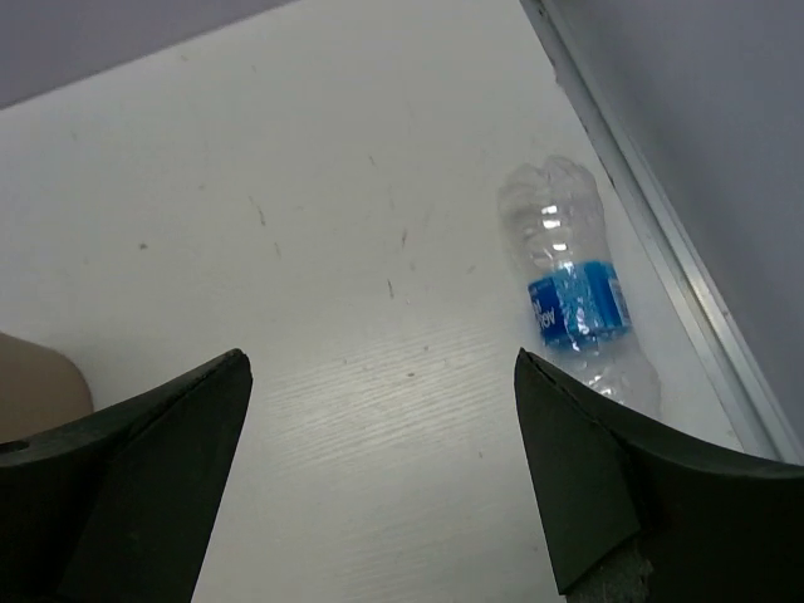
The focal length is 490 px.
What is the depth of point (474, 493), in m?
0.33
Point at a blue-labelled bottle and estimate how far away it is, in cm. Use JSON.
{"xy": [550, 207], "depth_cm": 38.0}
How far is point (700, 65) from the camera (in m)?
0.33
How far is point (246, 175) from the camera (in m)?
0.44
